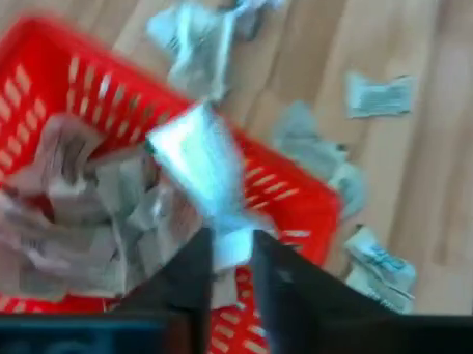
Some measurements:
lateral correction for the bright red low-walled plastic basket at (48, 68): Left.
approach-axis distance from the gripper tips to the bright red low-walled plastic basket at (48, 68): 0.054 metres.
